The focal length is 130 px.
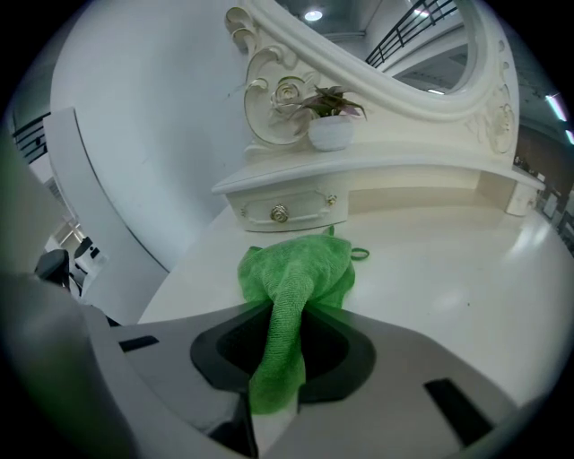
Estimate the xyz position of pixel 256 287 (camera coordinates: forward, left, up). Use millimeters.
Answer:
(118, 30, -52)

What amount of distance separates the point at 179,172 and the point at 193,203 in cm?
11.2

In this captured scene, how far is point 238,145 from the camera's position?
0.884ft

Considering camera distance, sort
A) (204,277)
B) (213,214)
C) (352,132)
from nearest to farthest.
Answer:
(352,132), (204,277), (213,214)

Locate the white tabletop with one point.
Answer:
[447, 261]

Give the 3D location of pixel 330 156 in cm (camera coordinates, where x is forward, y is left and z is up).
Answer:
(14.6, -5.0, 9.0)

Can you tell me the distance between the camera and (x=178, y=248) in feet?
2.032

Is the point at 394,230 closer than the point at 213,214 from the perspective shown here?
Yes

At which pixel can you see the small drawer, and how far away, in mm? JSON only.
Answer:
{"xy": [282, 210], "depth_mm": 167}

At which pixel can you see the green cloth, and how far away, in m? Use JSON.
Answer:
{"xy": [296, 270], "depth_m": 0.107}

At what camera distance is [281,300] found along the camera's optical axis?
3.74 inches

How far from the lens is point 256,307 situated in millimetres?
87

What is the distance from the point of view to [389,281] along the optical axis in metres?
0.110

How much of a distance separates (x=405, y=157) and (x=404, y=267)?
0.117m

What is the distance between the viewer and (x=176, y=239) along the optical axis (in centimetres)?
56.7

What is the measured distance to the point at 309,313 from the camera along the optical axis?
0.273 ft

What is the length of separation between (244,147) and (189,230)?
1.404 ft

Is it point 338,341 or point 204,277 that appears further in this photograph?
point 204,277

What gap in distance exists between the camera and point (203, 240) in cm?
25.9

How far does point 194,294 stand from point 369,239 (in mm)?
244
